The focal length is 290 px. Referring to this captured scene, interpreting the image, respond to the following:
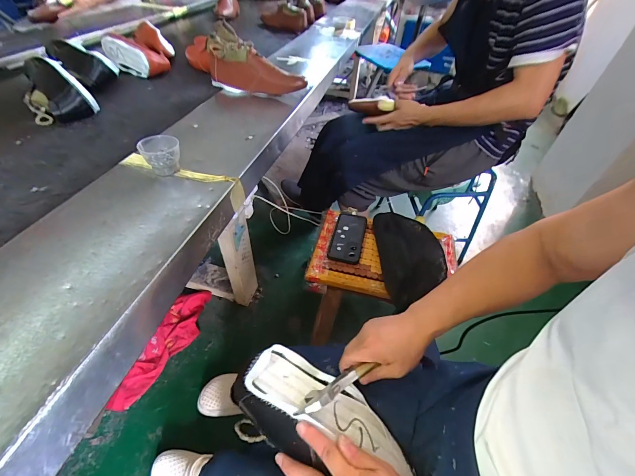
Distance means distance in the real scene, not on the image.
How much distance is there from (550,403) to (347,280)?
447mm

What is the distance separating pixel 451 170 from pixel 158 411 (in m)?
1.16

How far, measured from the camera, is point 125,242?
1.333 ft

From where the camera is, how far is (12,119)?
70.4cm

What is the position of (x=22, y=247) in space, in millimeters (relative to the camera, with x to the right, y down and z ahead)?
(-390, 13, 385)

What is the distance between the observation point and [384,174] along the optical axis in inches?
37.35

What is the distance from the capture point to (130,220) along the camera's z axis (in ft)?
1.42

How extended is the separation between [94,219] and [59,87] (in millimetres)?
492

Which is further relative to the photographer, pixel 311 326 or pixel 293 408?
pixel 311 326

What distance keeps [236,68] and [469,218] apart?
52.84 inches

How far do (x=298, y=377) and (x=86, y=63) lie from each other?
3.222 feet

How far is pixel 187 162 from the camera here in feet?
1.85

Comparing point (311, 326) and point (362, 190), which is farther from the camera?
point (311, 326)

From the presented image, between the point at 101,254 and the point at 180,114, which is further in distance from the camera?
the point at 180,114

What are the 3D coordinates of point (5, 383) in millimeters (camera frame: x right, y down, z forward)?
(-306, 143, 285)

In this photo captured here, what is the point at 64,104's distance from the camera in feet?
2.21

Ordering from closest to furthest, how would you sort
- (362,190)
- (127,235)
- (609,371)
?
(609,371) < (127,235) < (362,190)

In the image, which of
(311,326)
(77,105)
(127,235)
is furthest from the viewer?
(311,326)

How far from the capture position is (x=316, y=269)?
27.29 inches

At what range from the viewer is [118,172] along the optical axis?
0.50m

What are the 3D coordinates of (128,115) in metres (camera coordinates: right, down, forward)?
(-0.496, -0.320, 0.763)

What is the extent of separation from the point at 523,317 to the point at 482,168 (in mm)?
601

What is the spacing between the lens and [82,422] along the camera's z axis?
11.42 inches
